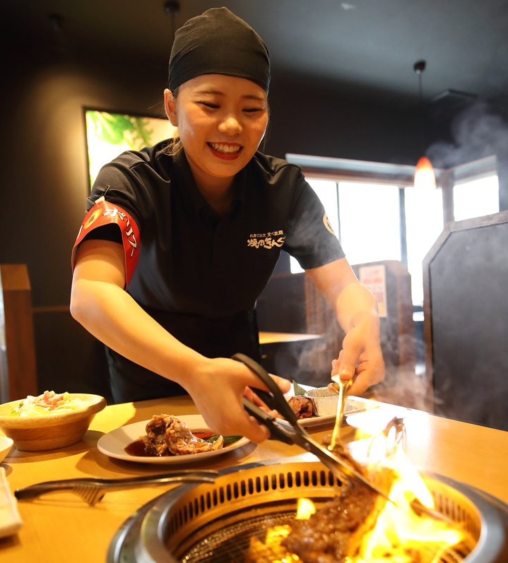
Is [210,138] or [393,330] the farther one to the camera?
[393,330]

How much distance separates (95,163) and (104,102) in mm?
629

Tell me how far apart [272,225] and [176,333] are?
1.59 ft

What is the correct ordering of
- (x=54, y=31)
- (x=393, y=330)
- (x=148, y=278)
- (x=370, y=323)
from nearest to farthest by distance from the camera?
(x=370, y=323), (x=148, y=278), (x=393, y=330), (x=54, y=31)

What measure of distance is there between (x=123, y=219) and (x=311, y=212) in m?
0.69

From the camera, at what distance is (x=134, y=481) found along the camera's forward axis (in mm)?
713

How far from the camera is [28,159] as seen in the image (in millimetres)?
4123

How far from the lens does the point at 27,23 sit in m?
3.94

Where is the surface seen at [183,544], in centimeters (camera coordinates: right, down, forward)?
(-9, 34, 60)

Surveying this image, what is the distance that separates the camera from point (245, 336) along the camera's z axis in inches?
66.8

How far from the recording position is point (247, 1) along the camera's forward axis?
3934 millimetres

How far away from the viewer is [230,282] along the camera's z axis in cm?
153

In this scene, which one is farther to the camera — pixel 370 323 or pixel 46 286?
pixel 46 286

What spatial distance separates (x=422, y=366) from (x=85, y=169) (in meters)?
4.01

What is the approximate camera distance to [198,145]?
1.24 metres

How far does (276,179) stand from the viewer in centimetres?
152

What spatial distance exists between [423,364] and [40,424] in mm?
4855

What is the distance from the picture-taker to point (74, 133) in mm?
4291

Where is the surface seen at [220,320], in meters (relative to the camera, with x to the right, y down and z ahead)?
(-0.12, 0.14, 1.62)

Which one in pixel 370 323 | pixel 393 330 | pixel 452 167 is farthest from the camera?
pixel 452 167

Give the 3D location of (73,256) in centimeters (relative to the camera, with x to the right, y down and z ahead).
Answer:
(-42, -6, 107)

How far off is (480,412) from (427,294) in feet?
2.05

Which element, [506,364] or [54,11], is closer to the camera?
[506,364]
